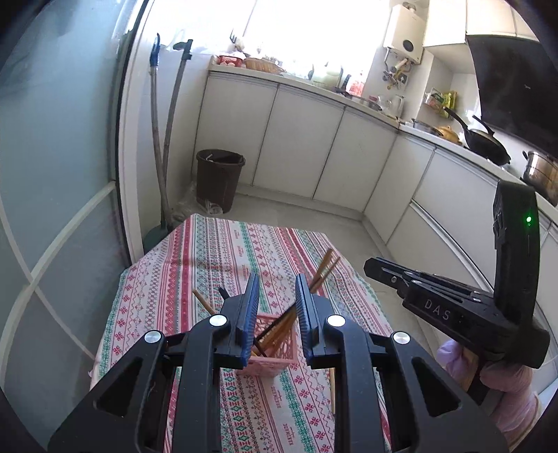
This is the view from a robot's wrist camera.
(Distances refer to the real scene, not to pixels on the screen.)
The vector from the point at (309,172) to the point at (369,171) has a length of 0.406 m.
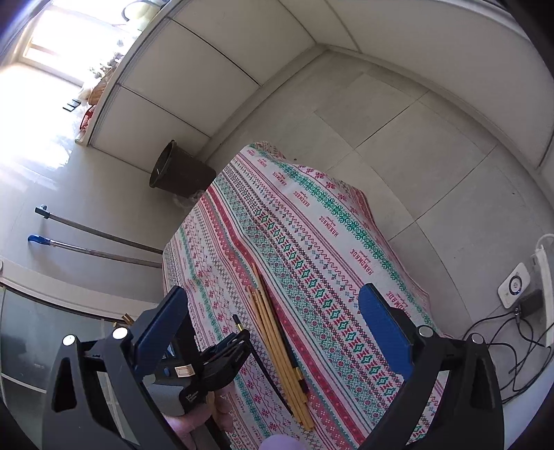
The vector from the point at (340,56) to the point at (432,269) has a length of 1.030 m.
